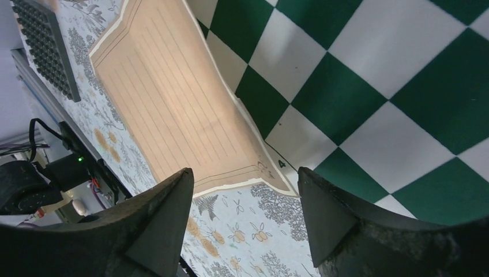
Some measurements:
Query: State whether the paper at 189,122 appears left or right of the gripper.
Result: The answer is left.
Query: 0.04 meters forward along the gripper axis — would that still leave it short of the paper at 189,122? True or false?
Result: true
